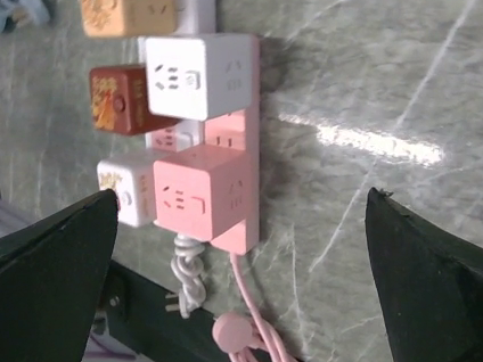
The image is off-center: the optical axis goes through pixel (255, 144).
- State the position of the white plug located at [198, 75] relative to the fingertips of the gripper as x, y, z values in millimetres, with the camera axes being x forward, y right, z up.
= (168, -34, 67)
